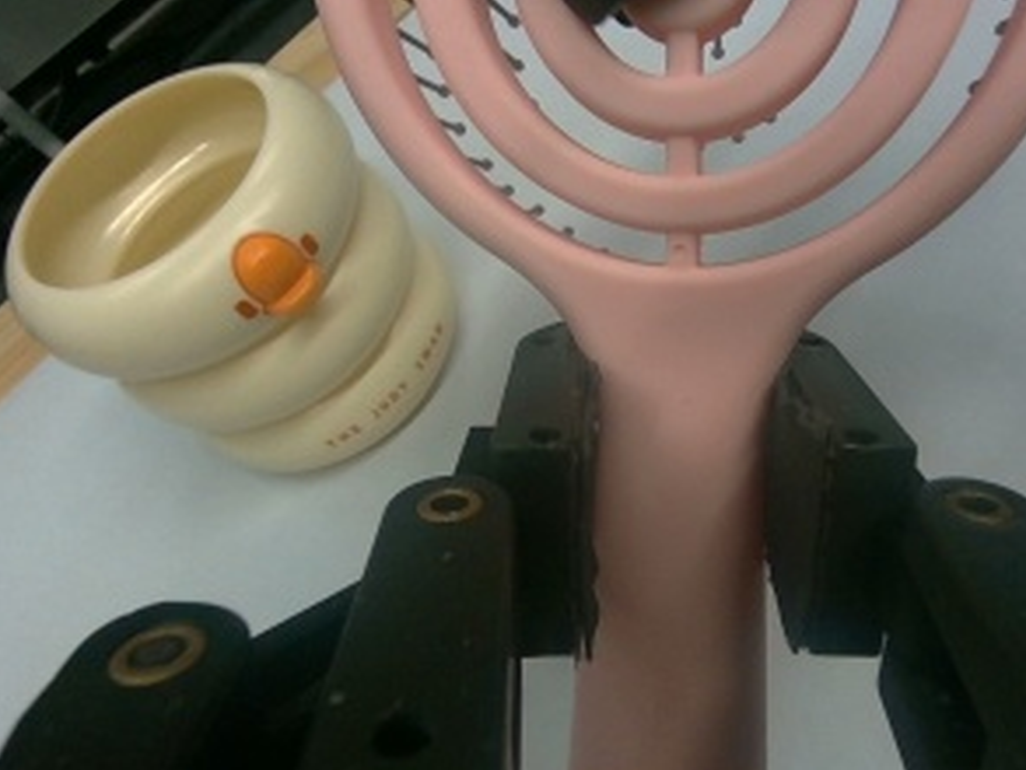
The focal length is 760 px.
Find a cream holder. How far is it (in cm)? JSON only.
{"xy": [225, 278], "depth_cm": 18.5}
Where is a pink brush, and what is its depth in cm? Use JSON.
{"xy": [684, 323], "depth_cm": 8.9}
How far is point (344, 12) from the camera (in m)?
0.086
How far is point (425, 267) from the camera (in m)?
0.256
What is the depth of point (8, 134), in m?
1.382
